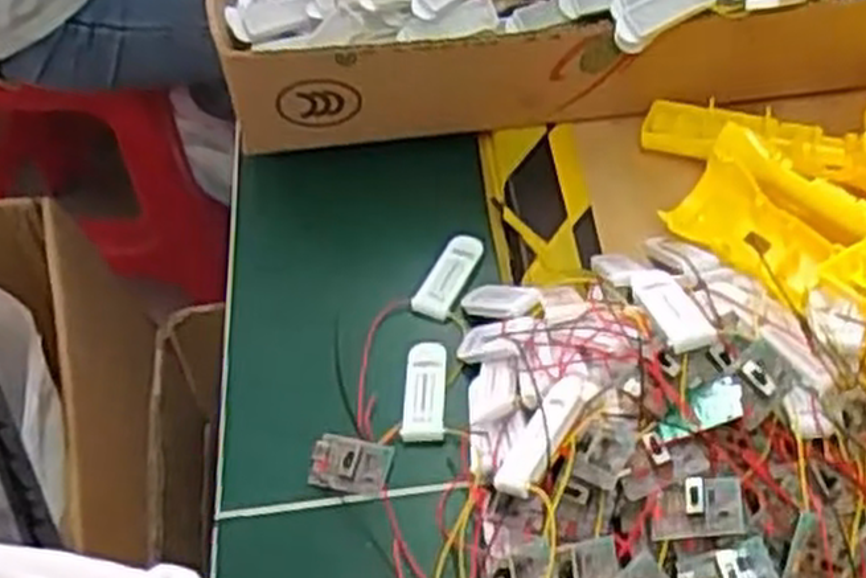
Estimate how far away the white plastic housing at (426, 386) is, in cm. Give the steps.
Opposite edges: (425, 341), (421, 444)
True size: about 5.3 cm
Apparent size = sqrt((425 - 421)^2 + (444 - 341)^2) = 103 px
Focal length: about 1030 px
Depth = focal length * true size / apparent size = 1030 * 5.3 / 103 = 53.0 cm
